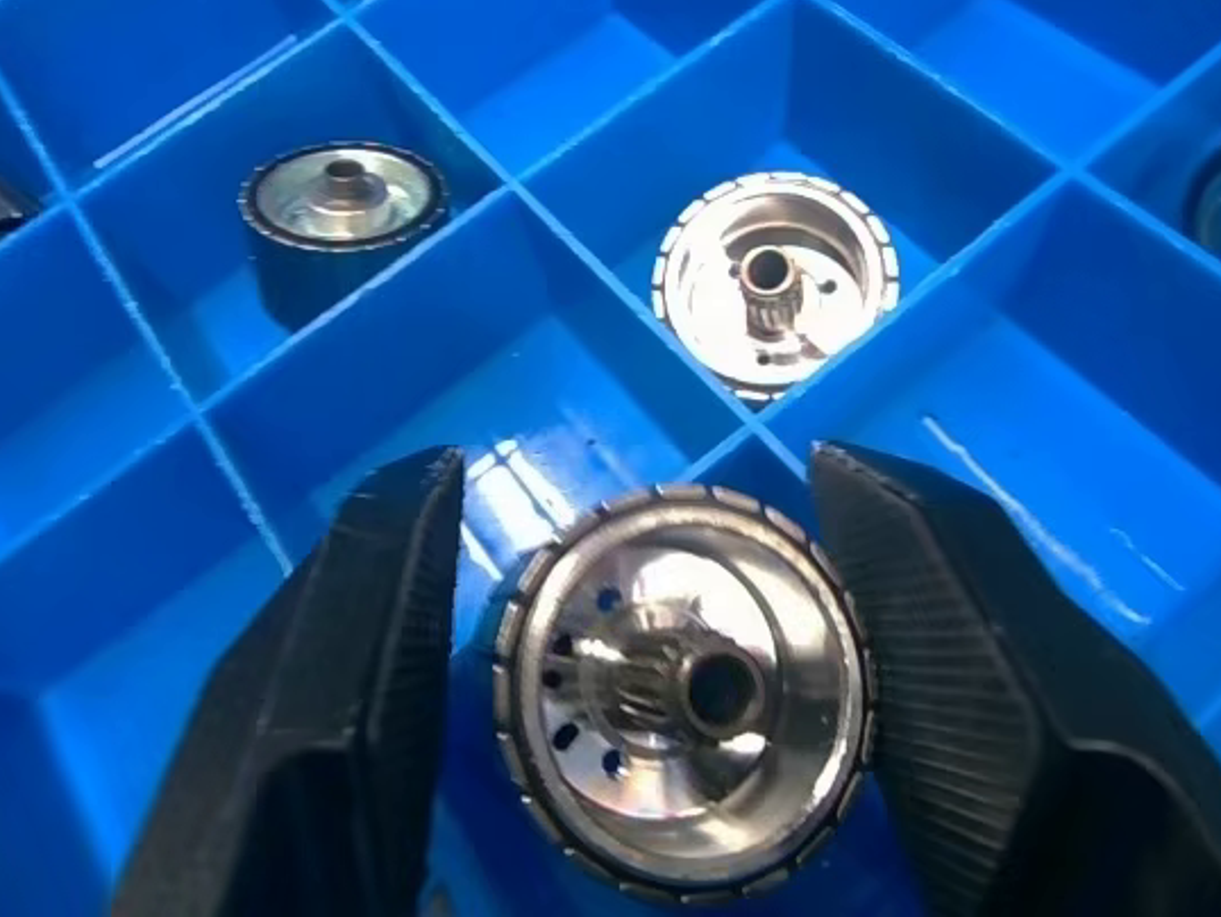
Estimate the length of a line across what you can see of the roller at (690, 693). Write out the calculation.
Physical size ≈ 3.7 cm
Edges: (507, 759), (856, 635)
Size in pixels = √((856 − 507)² + (759 − 635)²) = 370 px
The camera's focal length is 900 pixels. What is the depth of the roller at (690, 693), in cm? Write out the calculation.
Depth = focal length × physical size ÷ size in pixels = 900 × 3.7 ÷ 370 = 9.0 cm
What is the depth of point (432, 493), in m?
0.091
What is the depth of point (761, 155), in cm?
16.9
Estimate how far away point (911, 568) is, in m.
0.080
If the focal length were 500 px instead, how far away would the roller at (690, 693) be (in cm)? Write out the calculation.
Depth = focal length × physical size ÷ size in pixels = 500 × 3.7 ÷ 370 = 5.0 cm
